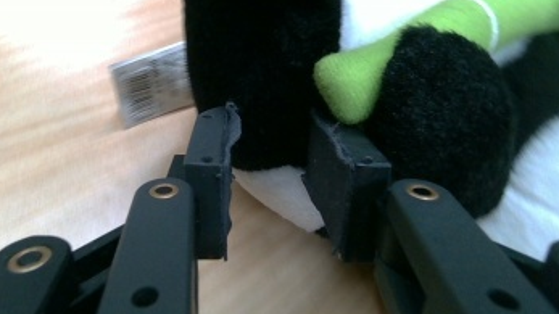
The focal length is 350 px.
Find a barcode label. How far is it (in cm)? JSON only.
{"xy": [150, 76], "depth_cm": 16.8}
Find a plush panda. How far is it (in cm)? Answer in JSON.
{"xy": [281, 10], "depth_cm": 11.6}
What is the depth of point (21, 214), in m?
0.14
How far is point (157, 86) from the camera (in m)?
0.17
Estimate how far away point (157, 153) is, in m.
0.17
